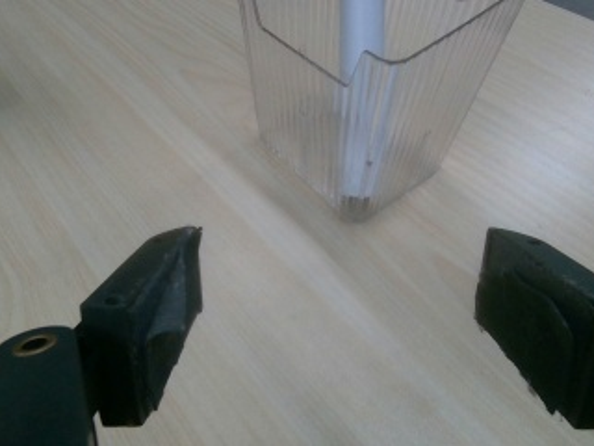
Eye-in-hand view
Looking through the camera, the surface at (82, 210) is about 9.4 in away.
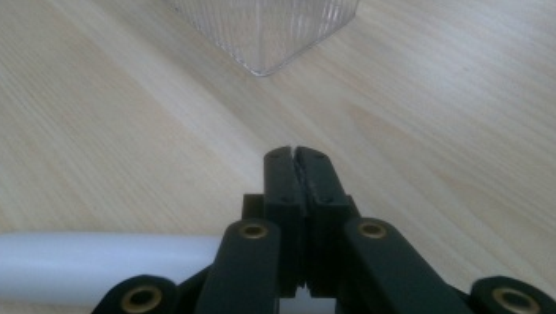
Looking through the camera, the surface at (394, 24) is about 8.1 in away.
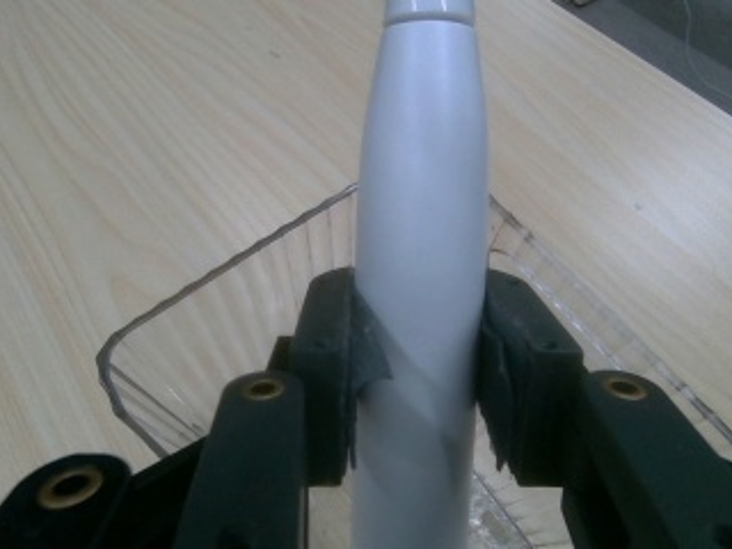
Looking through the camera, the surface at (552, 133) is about 11.6 in away.
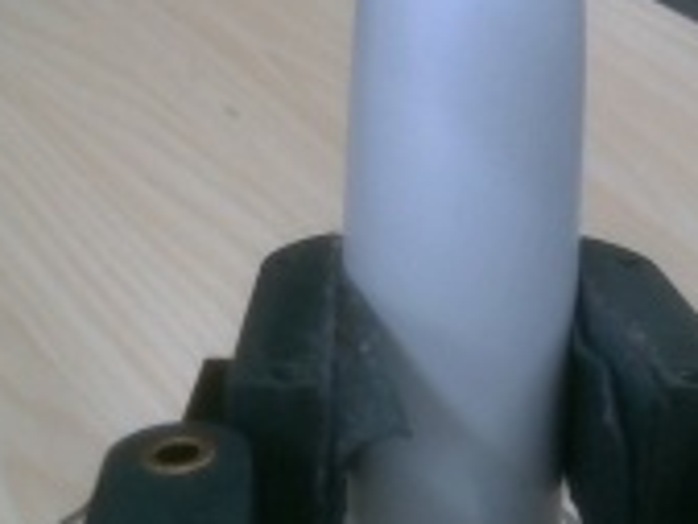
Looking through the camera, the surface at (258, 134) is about 15.2 in away.
